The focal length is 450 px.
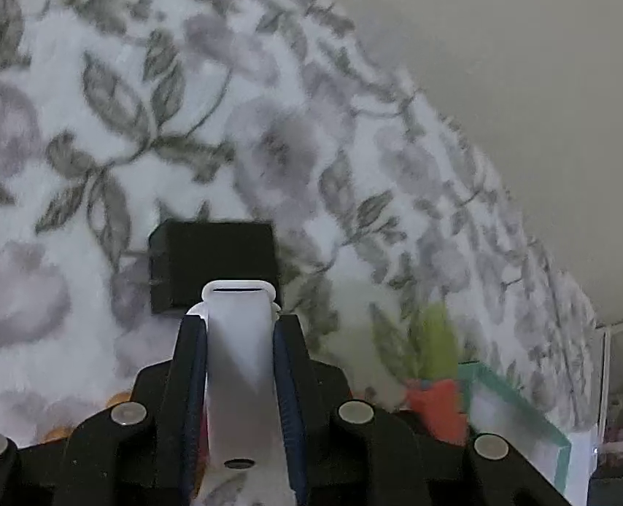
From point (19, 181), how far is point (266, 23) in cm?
20.2

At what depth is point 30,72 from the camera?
0.169 metres

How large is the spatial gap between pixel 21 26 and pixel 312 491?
0.764 feet

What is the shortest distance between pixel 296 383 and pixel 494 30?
14.99 inches

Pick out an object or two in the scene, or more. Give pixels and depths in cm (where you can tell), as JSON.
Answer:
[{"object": "black plug adapter", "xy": [211, 272]}, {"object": "white watch strap", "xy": [241, 370], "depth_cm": 11.8}]

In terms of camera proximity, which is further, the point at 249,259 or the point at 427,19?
the point at 427,19

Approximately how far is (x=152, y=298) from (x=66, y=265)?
0.040 meters

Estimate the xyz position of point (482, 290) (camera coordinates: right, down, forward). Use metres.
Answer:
(0.147, 0.034, 0.365)

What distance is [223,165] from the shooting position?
228 mm

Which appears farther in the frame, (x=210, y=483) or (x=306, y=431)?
(x=210, y=483)

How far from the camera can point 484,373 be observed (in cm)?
29.5

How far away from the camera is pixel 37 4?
17.6cm

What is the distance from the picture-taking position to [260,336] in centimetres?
12.1

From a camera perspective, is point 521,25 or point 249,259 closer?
point 249,259

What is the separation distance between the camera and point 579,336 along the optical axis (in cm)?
52.1

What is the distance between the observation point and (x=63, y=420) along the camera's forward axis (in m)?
0.148

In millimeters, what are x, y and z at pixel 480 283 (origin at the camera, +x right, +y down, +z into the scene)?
(145, 28, 364)

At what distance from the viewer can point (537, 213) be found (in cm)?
49.0
